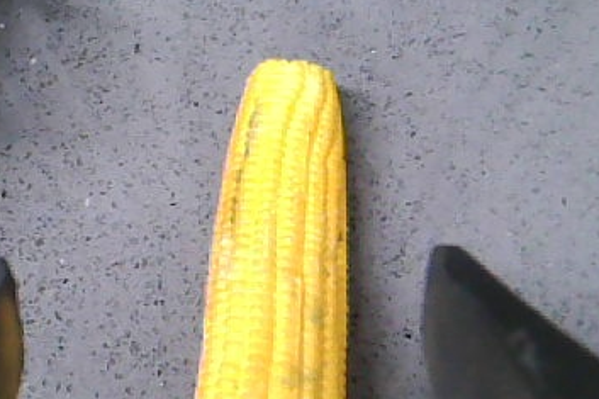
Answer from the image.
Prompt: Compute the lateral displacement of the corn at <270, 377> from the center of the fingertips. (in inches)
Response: right 0.7

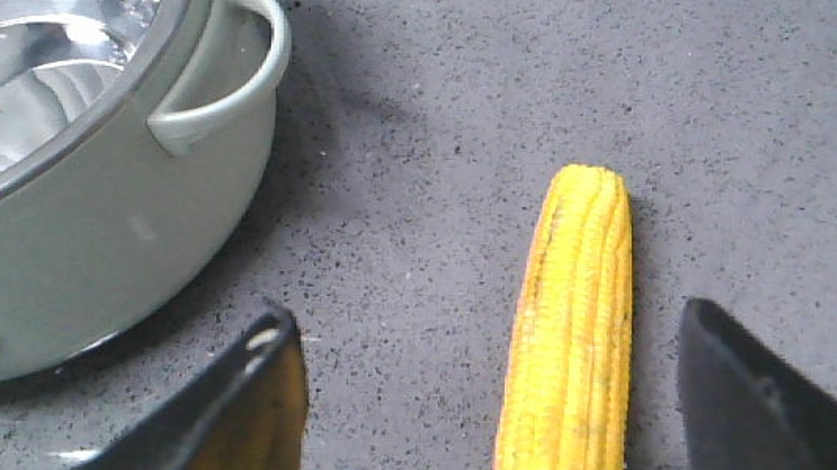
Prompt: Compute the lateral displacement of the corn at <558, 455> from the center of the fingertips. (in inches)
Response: right 1.1

